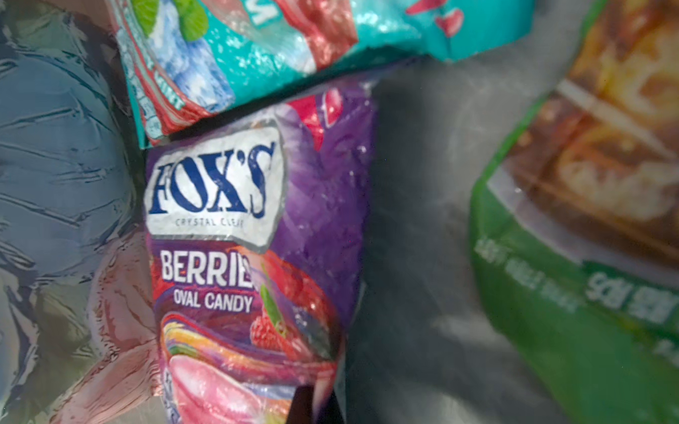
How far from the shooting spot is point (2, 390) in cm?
11.6

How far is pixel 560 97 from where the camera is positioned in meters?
0.069

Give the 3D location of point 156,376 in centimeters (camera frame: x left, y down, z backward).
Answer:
(10.9, 9.2, -19.3)

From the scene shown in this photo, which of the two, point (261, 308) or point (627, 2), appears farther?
point (261, 308)

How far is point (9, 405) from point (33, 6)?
0.494ft

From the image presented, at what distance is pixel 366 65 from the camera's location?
0.304 feet

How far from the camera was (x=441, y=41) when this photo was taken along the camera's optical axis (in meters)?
0.079

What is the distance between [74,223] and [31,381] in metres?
0.060

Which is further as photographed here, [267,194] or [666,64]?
[267,194]

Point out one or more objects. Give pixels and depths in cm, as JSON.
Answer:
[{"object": "tabletop", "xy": [418, 230], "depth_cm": 10.1}, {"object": "purple packet", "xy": [259, 256], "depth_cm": 9.8}]

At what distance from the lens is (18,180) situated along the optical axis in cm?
11.8

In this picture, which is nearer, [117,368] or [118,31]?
[118,31]

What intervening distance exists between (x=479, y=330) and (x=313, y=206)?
5.5cm

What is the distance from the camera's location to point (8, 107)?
11.7 cm

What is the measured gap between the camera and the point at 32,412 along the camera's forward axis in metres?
0.128

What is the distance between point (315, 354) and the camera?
3.41 inches

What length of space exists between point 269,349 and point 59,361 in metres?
0.106

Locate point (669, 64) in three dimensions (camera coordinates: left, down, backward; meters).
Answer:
(-0.054, -0.023, -0.061)
